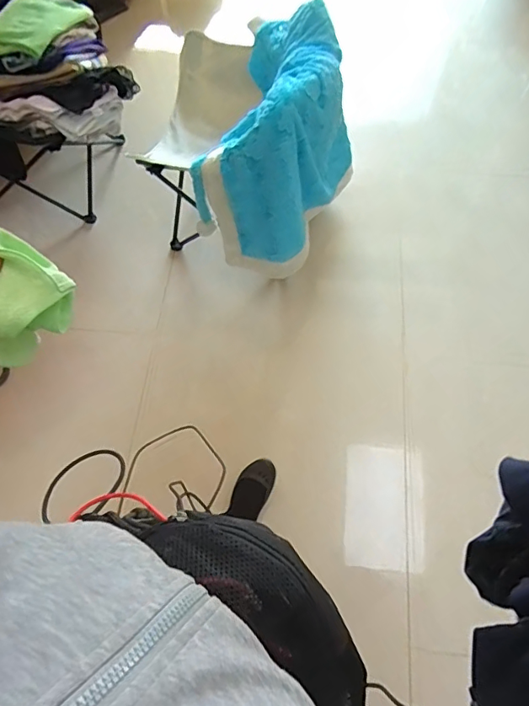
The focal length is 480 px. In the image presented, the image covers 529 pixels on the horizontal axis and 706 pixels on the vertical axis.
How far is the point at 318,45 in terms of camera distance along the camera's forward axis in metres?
1.200

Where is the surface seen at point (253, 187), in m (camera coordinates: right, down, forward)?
(-0.027, -0.423, 1.234)

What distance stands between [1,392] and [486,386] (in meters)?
1.675

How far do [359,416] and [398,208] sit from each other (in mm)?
1055

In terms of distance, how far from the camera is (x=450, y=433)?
5.716 ft

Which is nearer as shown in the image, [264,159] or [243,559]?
[243,559]

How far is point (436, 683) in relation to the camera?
1.116m

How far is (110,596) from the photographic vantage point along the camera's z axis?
0.230m

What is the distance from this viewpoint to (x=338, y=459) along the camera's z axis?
2533 mm

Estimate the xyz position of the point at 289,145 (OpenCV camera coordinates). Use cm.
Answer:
(5.9, -49.6, 115.0)

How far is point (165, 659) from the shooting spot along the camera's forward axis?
8.20 inches

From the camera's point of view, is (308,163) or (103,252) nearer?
(308,163)

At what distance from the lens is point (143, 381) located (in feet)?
5.968

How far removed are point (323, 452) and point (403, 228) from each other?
1.195 meters

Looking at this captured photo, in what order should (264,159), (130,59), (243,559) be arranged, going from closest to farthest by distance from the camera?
(243,559)
(264,159)
(130,59)

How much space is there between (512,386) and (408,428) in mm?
398

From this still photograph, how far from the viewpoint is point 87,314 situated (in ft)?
5.370

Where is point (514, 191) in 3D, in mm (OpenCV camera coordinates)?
(1108, -716, 2132)

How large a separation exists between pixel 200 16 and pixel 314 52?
1.545 meters

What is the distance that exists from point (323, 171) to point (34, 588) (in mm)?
1418

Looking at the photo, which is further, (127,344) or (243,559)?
(127,344)

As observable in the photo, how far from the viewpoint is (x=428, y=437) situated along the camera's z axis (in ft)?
5.842

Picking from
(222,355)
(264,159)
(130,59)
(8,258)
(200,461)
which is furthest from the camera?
(130,59)
